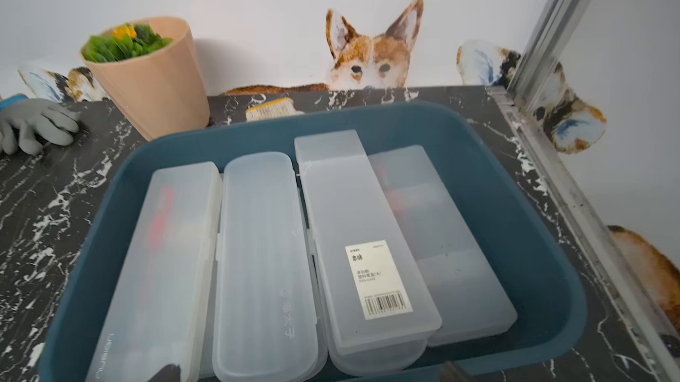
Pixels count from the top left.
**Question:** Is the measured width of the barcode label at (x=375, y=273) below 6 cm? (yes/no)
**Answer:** yes

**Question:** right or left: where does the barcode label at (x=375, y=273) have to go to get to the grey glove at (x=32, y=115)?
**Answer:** left

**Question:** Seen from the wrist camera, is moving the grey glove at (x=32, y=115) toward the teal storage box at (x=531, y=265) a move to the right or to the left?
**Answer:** right

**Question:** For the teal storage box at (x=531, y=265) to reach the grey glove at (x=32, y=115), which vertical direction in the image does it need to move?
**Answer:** up

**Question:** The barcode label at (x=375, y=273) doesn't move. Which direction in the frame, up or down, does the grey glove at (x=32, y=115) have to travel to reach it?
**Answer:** down

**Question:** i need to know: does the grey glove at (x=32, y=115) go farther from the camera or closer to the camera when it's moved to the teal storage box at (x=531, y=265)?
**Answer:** closer

